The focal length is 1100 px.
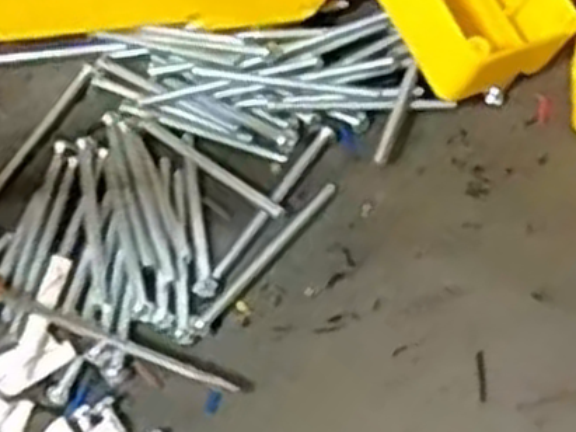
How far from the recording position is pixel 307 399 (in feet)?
0.948

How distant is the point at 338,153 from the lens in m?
0.328

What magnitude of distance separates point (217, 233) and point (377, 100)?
62mm

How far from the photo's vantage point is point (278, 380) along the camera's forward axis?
0.962 feet

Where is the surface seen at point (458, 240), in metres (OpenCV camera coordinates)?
(0.048, 0.007, 0.308)

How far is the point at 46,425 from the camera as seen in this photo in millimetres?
294

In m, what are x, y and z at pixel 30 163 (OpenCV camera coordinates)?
(-0.077, -0.016, 0.344)

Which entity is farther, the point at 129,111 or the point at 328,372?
the point at 129,111

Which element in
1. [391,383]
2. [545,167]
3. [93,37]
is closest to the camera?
[391,383]

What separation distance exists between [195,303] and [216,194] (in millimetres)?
37

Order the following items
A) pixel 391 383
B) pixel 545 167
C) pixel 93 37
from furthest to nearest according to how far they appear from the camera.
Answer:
1. pixel 93 37
2. pixel 545 167
3. pixel 391 383

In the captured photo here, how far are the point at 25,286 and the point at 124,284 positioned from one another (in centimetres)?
2.7

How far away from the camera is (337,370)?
291mm

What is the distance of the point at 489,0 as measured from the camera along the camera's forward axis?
0.329m

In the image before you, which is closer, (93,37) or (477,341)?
(477,341)

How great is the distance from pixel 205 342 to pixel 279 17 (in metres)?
0.106

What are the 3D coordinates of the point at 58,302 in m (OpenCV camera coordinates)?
(-0.062, 0.023, 0.310)

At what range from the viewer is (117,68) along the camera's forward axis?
355 millimetres

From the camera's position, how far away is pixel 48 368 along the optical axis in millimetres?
305

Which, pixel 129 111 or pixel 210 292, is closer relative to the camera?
pixel 210 292

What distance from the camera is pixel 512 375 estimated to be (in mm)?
283

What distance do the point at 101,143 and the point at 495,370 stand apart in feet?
0.447

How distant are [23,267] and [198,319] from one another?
5.4 centimetres
